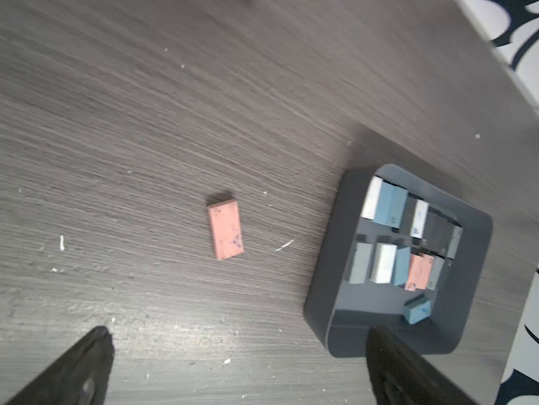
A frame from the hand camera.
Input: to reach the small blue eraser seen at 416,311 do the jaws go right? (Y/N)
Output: Y
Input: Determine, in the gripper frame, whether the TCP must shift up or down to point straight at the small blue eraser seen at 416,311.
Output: down
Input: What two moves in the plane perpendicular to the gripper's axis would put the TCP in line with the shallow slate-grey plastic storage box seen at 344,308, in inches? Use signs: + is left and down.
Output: [-5.2, 6.7]
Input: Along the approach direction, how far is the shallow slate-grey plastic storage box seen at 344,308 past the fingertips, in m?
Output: 0.161
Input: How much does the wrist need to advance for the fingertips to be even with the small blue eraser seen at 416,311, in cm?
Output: 19.7
